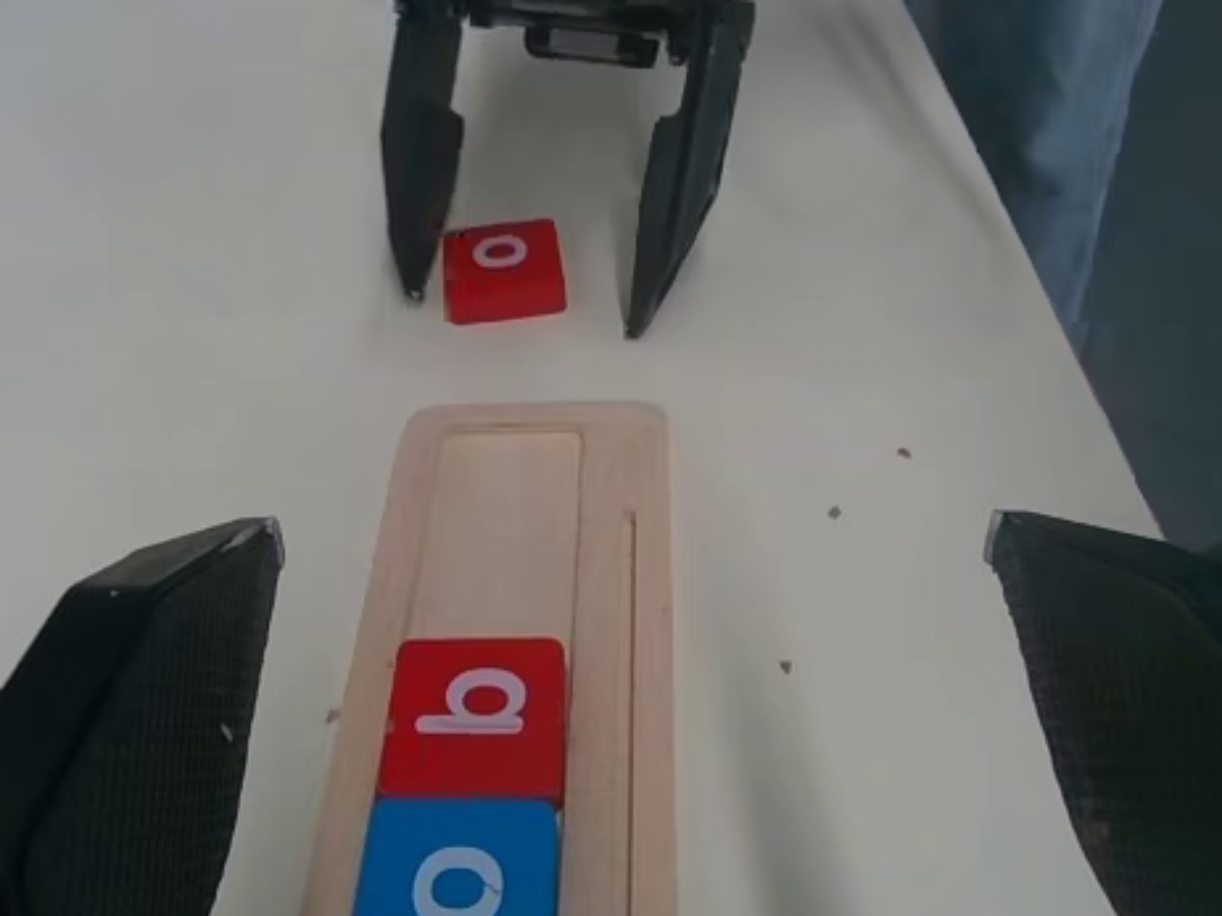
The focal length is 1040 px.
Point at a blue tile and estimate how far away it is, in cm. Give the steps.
Position in the image: (457, 896)
Edges: (357, 895), (554, 908)
Span in the image = sqrt((554 - 357)^2 + (908 - 895)^2) = 197 px
Actual span: about 2.8 cm
Depth = focal length * actual span / span in the image = 1040 * 2.8 / 197 = 14.8 cm
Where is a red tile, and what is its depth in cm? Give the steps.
Position in the image: (476, 727)
Edges: (389, 714), (566, 722)
Span in the image = sqrt((566 - 389)^2 + (722 - 714)^2) = 177 px
Actual span: about 2.8 cm
Depth = focal length * actual span / span in the image = 1040 * 2.8 / 177 = 16.5 cm
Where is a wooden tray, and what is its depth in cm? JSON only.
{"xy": [529, 513], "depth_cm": 21.1}
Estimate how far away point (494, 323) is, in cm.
27.3
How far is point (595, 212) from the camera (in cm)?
30.1
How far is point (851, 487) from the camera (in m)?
0.228
